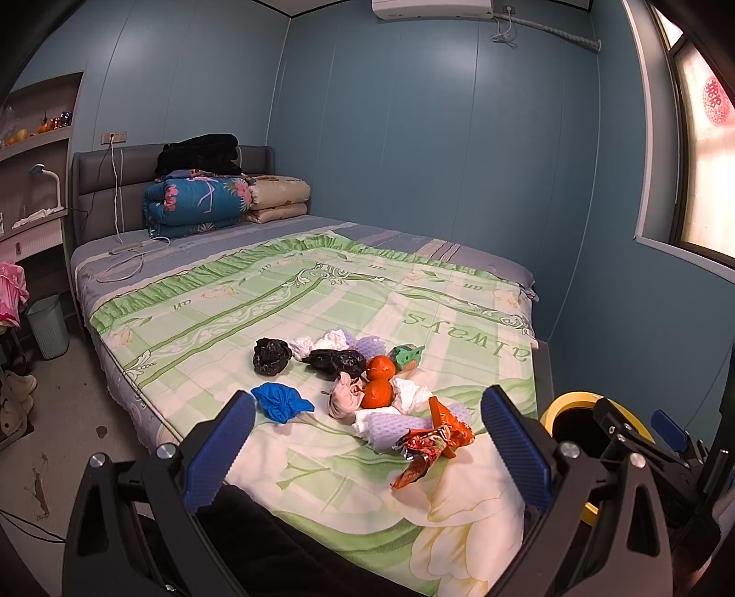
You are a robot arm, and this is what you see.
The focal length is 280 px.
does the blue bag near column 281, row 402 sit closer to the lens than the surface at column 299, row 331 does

yes

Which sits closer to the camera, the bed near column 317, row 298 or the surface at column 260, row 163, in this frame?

the bed near column 317, row 298

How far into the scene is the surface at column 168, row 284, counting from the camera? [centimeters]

76.9 cm

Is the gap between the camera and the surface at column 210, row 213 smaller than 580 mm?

no

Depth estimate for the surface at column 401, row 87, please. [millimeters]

1562 mm

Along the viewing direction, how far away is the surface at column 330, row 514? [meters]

0.255 m

